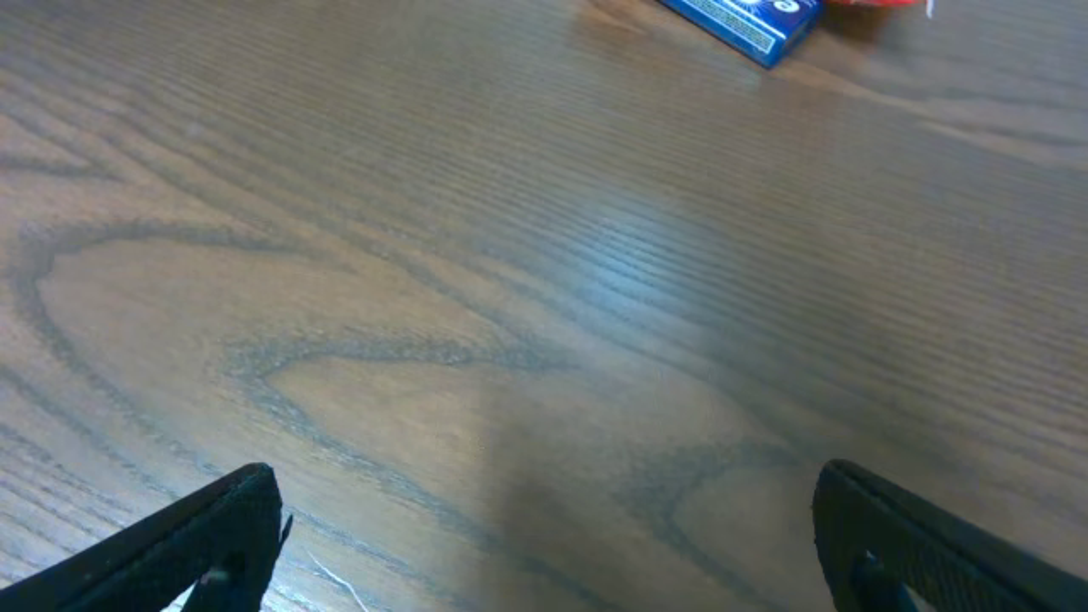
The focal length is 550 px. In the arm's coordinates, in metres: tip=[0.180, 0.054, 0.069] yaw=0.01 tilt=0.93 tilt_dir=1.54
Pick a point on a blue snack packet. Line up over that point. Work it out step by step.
Blue snack packet: at (760, 26)
Spot straight below the gripper: (523, 547)
Gap right in the picture ≈ 0.105 m
Gap up in the picture ≈ 0.223 m
Picture right, in the arm's axes = (cos(yaw), sin(yaw)) = (cos(0.01), sin(0.01)) = (1.000, 0.010)
Picture up, in the arm's axes = (-sin(yaw), cos(yaw)) = (-0.010, 1.000)
Move = gap right × picture right + gap up × picture up = 0.105 × (1.000, 0.010) + 0.223 × (-0.010, 1.000) = (0.103, 0.224) m
Target = tip + move = (0.180, 0.054) + (0.103, 0.224) = (0.283, 0.278) m
Distance to move = √(0.103² + 0.224²) = 0.247 m
Already lined up (within 0.02 m)? 0.247 ≥ 0.02, so no
